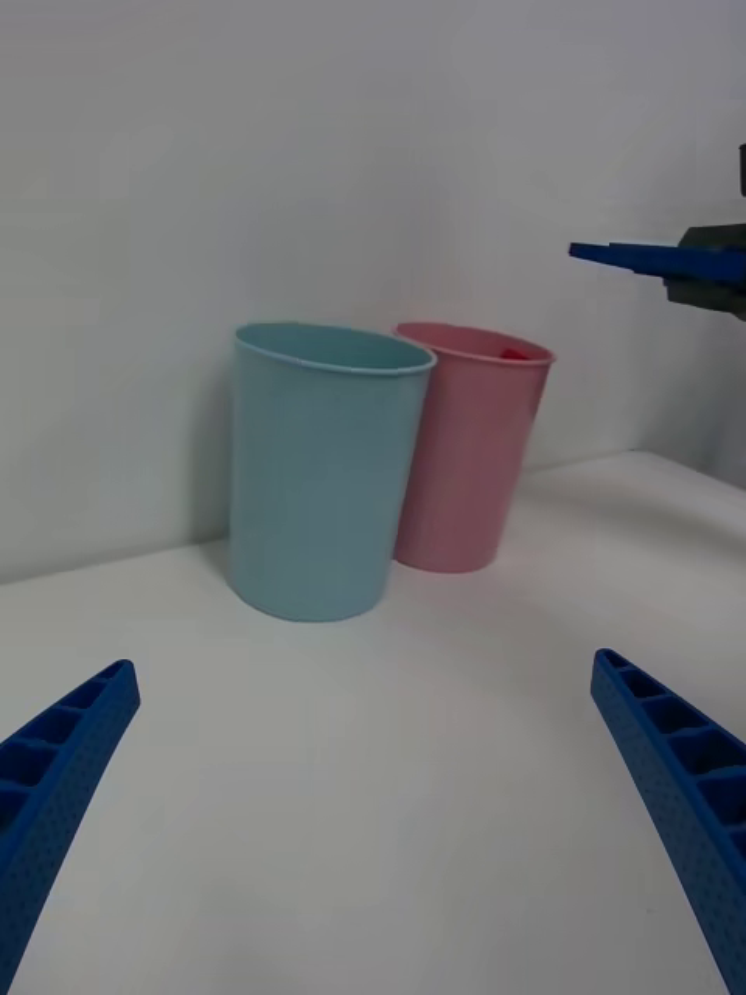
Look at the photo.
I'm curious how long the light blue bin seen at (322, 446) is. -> 27 centimeters
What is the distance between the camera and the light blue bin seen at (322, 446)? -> 44 centimeters
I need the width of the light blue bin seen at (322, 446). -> 14 centimeters
